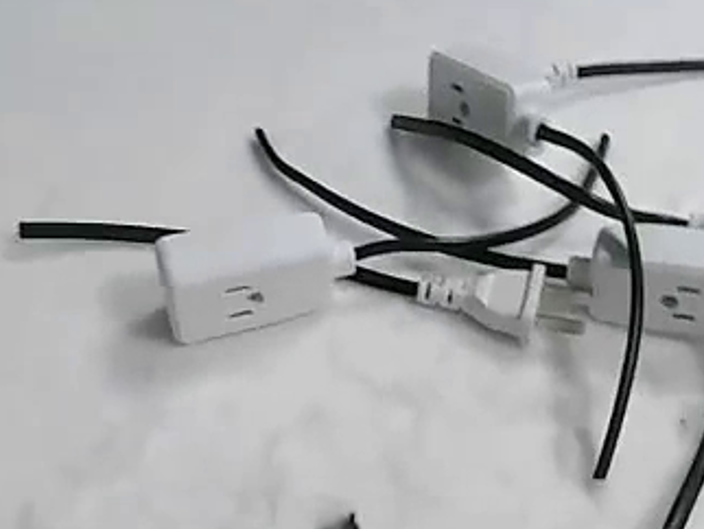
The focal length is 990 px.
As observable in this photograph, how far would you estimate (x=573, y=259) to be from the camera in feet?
0.903

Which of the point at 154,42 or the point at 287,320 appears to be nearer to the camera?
the point at 287,320

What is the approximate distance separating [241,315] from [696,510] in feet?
0.406

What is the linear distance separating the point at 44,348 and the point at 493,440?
0.116m

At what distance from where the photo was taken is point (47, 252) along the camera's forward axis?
275 mm

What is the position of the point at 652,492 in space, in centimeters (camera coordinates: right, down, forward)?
(7.4, 5.6, 23.9)

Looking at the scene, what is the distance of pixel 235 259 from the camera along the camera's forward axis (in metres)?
0.254

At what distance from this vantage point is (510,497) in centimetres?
23.6

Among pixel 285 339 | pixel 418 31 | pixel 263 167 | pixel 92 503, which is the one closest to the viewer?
pixel 92 503

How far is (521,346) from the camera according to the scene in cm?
26.2

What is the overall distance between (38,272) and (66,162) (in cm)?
3.9

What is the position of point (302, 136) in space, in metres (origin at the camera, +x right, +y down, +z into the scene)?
(-0.015, -0.038, 0.302)

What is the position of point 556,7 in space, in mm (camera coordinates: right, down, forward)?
(71, -88, 349)

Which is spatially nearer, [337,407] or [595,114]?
[337,407]

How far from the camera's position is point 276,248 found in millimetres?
258

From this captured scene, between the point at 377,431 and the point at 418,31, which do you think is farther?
the point at 418,31

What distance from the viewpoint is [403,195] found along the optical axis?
0.952 ft

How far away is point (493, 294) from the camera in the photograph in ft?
0.882

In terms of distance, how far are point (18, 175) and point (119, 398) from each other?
0.266ft

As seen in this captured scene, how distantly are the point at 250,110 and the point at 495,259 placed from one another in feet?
0.292

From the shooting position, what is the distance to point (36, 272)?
27.1cm

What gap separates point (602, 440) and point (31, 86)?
7.75 inches

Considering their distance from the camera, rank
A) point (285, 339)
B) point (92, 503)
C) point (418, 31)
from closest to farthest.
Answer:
point (92, 503) < point (285, 339) < point (418, 31)
